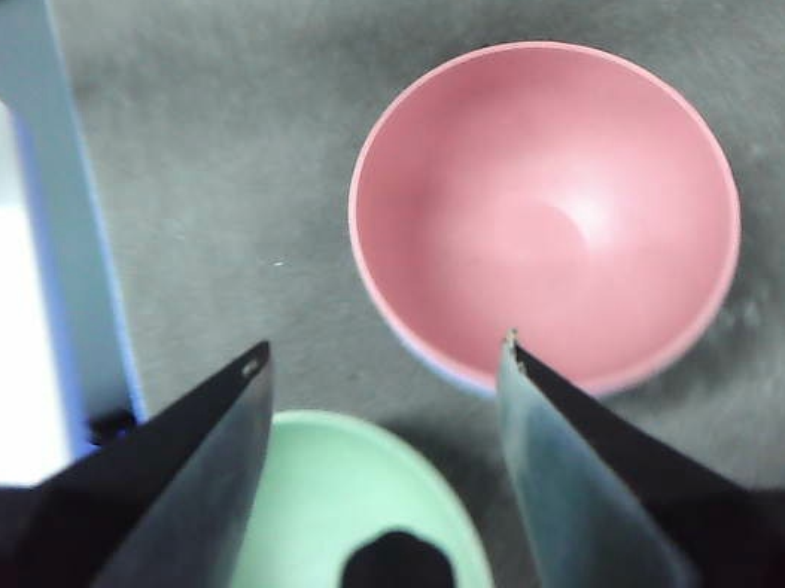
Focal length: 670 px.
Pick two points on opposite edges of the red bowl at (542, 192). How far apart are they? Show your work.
Physical span ≈ 14.9 cm
Edges: (349, 214), (739, 219)
Span in the image = √((739 - 349)² + (219 - 214)²) = 390 px
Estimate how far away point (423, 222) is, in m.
0.322
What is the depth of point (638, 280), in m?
0.301
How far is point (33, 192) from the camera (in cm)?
40.7
